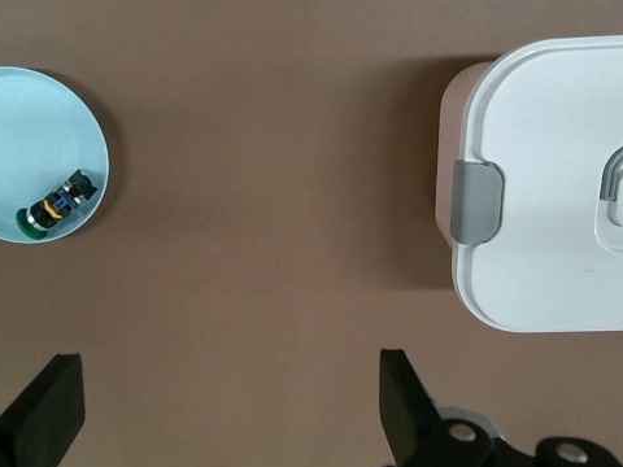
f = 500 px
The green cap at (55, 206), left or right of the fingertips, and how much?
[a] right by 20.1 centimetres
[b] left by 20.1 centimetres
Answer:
[b]
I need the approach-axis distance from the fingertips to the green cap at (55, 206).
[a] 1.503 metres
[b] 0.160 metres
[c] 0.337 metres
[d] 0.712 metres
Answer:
[c]
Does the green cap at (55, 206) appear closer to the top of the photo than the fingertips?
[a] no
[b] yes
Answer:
[b]
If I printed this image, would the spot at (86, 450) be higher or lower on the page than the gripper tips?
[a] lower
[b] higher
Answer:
[a]
